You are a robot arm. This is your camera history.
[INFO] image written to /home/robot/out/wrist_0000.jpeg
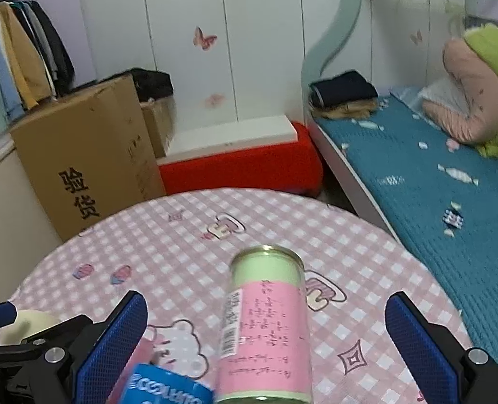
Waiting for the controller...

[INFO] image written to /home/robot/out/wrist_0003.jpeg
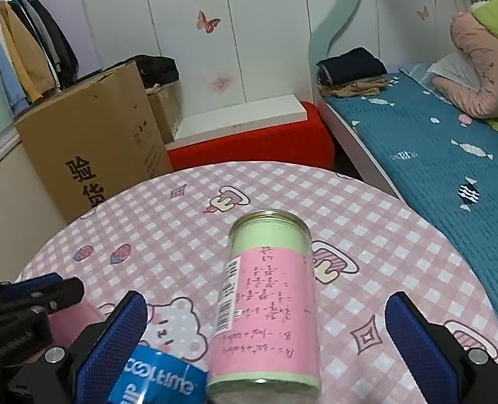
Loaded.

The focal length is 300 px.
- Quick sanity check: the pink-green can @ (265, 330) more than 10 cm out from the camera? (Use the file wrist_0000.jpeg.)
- yes
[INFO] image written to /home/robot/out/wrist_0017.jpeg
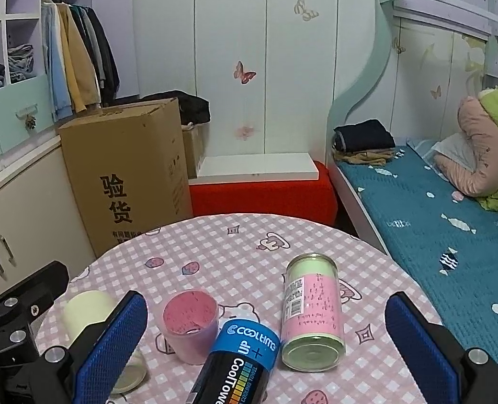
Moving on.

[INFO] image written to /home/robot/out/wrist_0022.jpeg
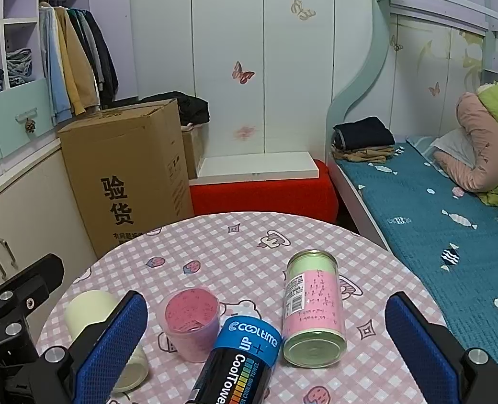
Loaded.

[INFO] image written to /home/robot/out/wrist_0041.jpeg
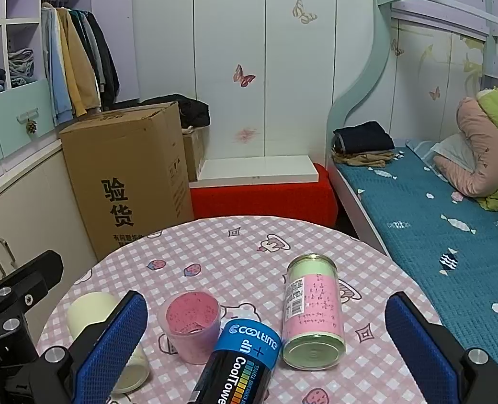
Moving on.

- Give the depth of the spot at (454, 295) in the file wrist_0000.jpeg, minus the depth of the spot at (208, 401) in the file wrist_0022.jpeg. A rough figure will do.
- 31 cm
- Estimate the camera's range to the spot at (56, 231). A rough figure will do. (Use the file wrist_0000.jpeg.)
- 108 cm
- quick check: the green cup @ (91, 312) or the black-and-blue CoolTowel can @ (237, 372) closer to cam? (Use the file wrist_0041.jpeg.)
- the black-and-blue CoolTowel can
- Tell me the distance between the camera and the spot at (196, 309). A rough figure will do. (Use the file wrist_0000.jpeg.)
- 28 cm
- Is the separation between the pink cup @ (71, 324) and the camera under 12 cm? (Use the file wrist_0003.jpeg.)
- no
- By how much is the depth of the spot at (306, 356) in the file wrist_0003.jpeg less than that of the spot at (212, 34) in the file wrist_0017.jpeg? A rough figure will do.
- 130 cm
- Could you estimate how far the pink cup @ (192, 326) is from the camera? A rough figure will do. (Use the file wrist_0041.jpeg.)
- 28 cm
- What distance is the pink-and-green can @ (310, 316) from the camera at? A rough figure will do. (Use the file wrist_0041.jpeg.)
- 28 cm
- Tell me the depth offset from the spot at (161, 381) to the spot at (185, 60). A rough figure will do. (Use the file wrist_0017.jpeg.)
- 123 cm
